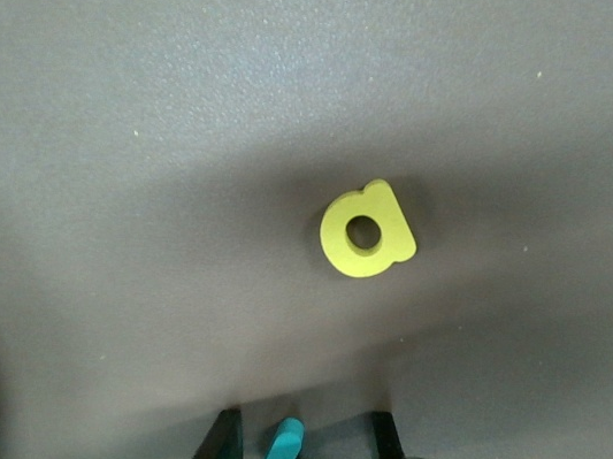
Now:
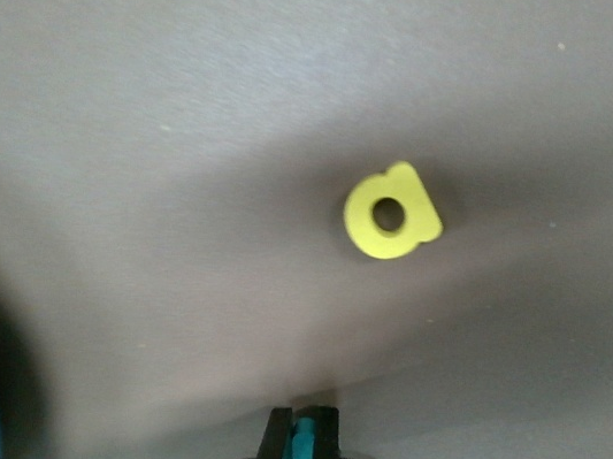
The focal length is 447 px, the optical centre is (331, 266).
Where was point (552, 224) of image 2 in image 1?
[525, 249]
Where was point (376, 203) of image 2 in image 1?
[351, 220]
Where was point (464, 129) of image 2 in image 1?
[441, 150]
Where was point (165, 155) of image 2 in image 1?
[134, 162]
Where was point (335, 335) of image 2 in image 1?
[305, 352]
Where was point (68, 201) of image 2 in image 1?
[29, 205]
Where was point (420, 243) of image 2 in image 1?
[394, 262]
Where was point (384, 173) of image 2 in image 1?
[361, 190]
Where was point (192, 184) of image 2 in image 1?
[162, 193]
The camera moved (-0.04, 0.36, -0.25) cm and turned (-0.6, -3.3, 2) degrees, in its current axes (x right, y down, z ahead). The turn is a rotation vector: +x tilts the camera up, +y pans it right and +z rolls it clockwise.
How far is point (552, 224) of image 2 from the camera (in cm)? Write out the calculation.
Same point in image 1: (525, 249)
Lens distortion: small
With the camera's turn undone = (525, 249) rotated by (0.6, 3.3, -2) degrees = (556, 236)
Parallax in y = 236 - 224 = 12 px
Pixels from centre = 236 - 266 = -30 px
Depth = (focal length * move down - pixels from centre * move ahead) / parallax = (447 * 0.36 - (-30) * (-0.25)) / 12 = (160.92 - 7.5) / 12 = 153.42 / 12 = 12.8 cm
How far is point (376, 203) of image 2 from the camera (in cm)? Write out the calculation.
Same point in image 1: (351, 220)
Lens distortion: small
With the camera's turn undone = (351, 220) rotated by (0.6, 3.3, -2) degrees = (375, 214)
Parallax in y = 214 - 203 = 11 px
Pixels from centre = 214 - 266 = -52 px
Depth = (focal length * move down - pixels from centre * move ahead) / parallax = (447 * 0.36 - (-52) * (-0.25)) / 11 = (160.92 - 13) / 11 = 147.92 / 11 = 13.4 cm
